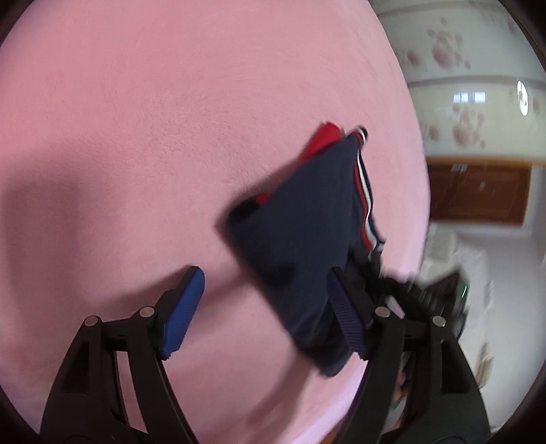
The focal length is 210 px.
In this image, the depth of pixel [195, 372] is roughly 5 inches.
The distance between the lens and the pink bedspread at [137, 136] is 4 inches.
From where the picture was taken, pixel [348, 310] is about 3 inches away.
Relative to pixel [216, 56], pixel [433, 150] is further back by 57 inches.
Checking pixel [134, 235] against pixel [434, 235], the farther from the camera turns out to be pixel [434, 235].
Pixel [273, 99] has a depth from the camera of 7 inches.
